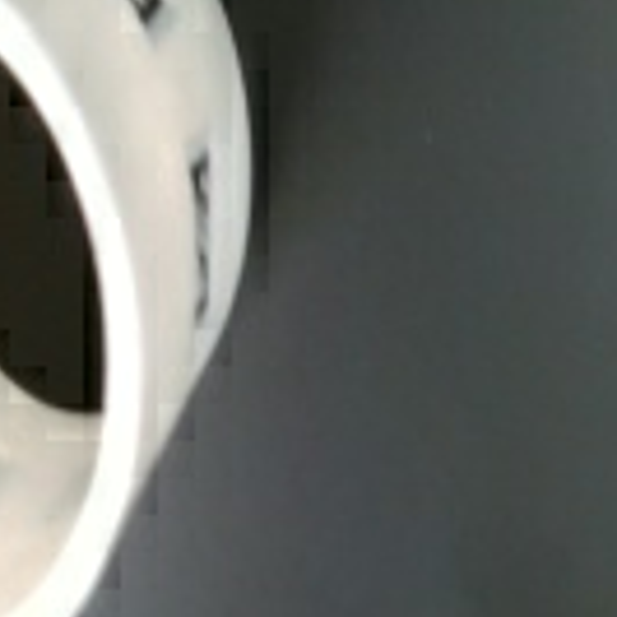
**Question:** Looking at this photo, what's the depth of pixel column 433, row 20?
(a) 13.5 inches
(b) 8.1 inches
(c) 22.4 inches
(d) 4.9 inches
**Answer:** (b)

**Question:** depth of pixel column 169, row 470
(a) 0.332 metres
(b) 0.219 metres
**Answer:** (b)

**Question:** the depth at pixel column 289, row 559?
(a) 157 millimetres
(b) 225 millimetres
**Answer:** (b)

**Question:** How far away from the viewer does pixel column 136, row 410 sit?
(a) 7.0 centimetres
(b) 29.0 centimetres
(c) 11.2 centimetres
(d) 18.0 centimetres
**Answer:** (c)

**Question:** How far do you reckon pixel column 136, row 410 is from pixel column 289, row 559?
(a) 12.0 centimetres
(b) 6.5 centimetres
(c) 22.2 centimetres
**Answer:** (a)

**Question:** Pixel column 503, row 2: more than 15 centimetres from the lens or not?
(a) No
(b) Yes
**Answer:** (b)

